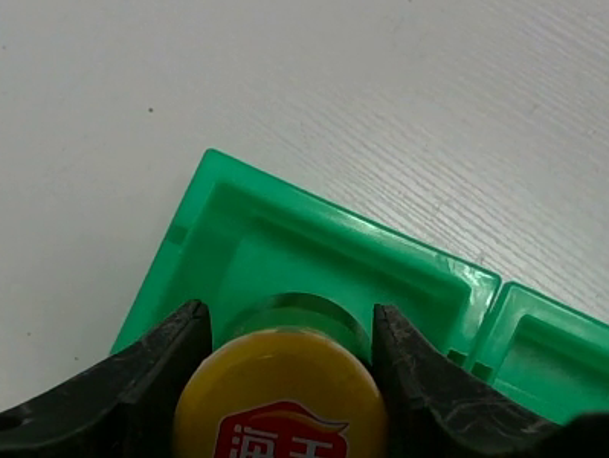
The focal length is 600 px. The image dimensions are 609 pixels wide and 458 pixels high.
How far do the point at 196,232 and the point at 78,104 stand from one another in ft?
0.447

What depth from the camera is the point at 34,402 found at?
3.40 inches

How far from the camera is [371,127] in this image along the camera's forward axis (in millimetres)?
304

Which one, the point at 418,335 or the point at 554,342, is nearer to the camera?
the point at 418,335

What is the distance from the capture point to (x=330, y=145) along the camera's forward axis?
0.304 meters

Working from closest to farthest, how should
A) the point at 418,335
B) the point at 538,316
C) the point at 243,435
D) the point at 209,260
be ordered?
the point at 243,435 → the point at 418,335 → the point at 538,316 → the point at 209,260

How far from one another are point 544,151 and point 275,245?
141mm

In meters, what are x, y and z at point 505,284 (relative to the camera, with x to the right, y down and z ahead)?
(0.072, 0.020, 0.211)

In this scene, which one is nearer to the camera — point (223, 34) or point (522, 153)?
point (522, 153)

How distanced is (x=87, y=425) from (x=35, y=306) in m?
0.258

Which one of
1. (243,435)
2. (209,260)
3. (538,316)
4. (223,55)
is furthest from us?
(223,55)

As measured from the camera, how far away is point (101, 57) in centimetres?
32.1

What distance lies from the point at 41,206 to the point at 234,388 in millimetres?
255

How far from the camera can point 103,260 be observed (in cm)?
30.6

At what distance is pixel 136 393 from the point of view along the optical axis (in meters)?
0.089

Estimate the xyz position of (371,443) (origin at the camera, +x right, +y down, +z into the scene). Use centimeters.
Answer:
(1.1, 3.4, 9.2)

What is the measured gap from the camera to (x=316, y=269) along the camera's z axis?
29.5cm

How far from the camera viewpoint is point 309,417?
0.302 feet

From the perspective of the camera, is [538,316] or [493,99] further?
[493,99]

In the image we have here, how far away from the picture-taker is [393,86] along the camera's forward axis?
30.6cm

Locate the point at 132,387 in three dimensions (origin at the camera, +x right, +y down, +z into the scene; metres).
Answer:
(-0.026, 0.024, 0.090)

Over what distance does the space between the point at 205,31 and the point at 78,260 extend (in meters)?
0.136

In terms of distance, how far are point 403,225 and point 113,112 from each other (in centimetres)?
16.1
